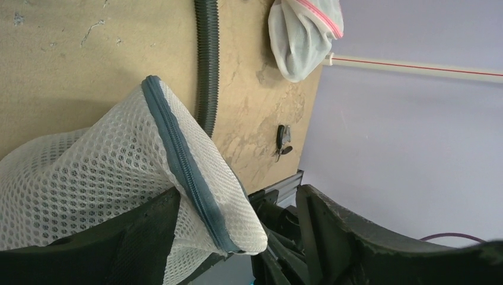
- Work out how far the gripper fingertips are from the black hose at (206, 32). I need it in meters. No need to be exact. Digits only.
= 0.23
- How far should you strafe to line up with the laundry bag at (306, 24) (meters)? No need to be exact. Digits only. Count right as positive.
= 0.08
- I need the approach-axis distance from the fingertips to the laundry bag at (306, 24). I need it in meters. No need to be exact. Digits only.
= 0.30
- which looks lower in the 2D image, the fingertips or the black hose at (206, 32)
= the fingertips
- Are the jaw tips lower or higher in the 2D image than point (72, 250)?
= higher
